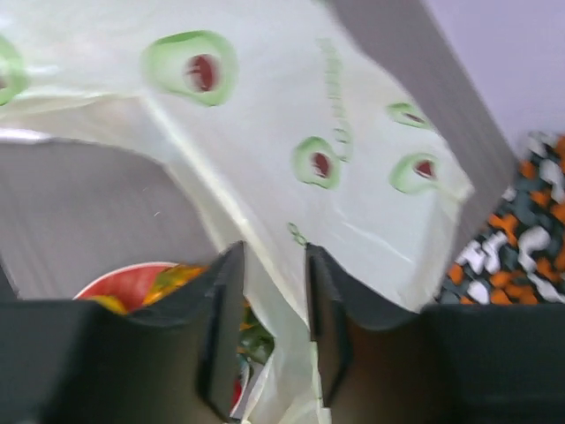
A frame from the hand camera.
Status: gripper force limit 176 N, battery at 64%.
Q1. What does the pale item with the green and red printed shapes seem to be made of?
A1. It seems to be made of thin, flexible plastic.

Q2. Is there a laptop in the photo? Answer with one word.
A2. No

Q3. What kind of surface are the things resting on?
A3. A plain grey surface

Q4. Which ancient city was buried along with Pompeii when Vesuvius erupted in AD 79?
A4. Herculaneum

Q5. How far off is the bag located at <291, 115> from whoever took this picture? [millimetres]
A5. The photo places the bag located at <291, 115> at a depth of 275 millimeters.

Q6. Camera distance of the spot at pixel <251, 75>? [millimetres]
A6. The photo places the spot at pixel <251, 75> at a depth of 249 millimeters.

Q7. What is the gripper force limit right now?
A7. 176 N

